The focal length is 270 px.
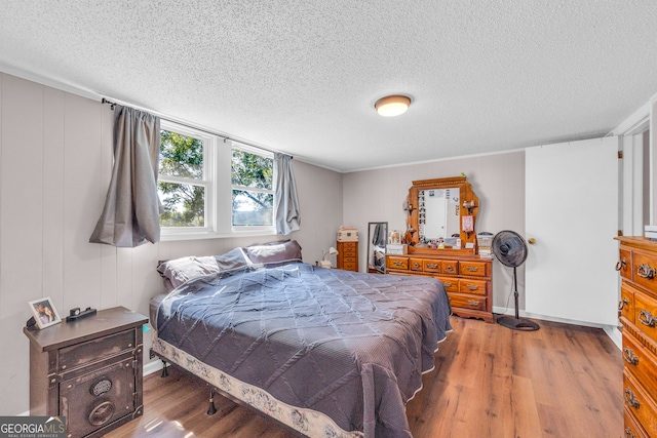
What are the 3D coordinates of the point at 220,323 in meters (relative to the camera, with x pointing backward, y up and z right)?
(-1.78, -0.70, -0.72)

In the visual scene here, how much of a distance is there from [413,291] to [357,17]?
6.81 ft

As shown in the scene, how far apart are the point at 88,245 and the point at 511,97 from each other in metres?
3.61

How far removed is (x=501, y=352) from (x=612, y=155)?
2.51 meters

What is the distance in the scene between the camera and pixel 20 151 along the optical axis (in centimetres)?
179

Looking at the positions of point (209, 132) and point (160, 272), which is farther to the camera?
point (209, 132)

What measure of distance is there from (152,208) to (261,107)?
1.31m

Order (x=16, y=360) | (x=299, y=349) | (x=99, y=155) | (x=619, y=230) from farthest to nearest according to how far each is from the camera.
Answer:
(x=619, y=230) → (x=99, y=155) → (x=16, y=360) → (x=299, y=349)

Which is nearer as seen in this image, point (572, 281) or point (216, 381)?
point (216, 381)

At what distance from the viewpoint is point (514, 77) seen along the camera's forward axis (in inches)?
73.7

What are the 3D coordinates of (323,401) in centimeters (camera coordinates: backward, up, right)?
(-131, -90, -2)

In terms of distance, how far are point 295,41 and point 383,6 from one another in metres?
0.51

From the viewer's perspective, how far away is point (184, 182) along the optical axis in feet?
9.25

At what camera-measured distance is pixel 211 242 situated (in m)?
3.00

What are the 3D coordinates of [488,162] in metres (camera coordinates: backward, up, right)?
(-3.96, 0.84, 2.38)

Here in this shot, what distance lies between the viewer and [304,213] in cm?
435

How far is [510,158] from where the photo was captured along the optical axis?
3.81m

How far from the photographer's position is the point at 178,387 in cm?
218

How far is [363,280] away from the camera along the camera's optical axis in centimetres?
282

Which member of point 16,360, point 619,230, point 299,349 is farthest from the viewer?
point 619,230

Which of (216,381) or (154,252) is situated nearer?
(216,381)

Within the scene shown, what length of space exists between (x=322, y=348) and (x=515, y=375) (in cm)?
200

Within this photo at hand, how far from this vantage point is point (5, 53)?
160 cm
